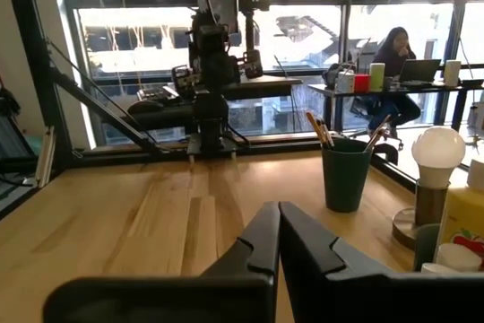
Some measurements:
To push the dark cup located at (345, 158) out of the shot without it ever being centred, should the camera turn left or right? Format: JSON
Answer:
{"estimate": "left"}
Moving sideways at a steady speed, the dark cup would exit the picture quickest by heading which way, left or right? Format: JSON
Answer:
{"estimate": "right"}
